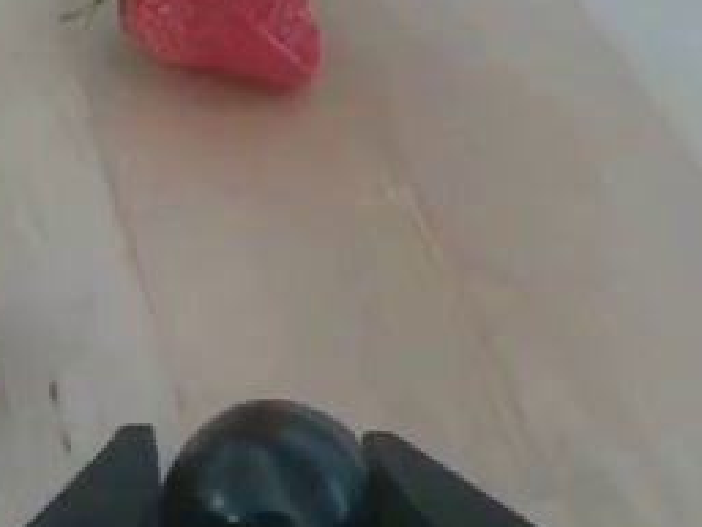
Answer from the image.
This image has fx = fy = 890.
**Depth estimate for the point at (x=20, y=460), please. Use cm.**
9.6 centimeters, roughly.

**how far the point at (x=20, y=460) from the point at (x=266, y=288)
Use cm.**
Close to 4.3 centimeters.

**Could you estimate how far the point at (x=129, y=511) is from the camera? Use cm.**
7.9 centimeters.

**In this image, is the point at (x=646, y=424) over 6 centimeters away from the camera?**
Yes

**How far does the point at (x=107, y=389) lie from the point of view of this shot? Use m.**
Maybe 0.110 meters.

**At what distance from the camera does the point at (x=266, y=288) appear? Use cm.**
Looks like 12.4 centimeters.

